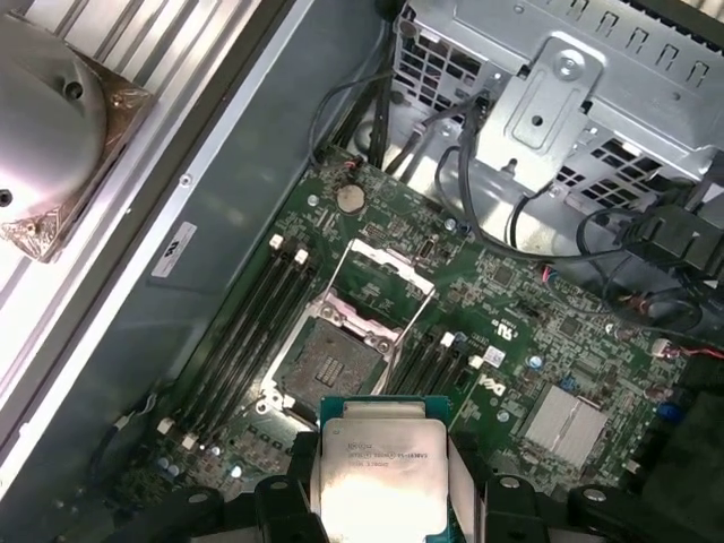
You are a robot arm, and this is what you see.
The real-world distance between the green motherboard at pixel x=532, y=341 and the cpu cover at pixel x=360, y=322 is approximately five inches.
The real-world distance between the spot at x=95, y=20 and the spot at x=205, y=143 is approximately twelve inches.
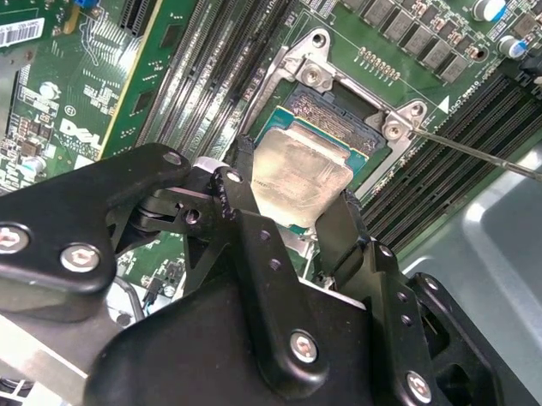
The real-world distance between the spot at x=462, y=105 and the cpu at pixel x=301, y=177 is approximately three inches.
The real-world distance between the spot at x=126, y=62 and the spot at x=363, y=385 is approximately six inches.
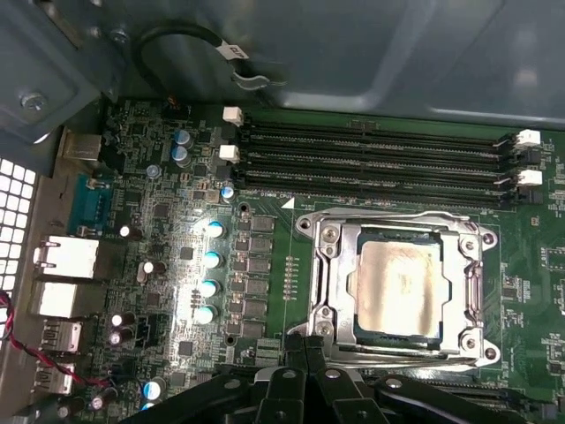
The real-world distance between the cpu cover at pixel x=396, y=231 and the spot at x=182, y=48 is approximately five inches.
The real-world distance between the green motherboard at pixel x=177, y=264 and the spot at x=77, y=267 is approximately two inches.
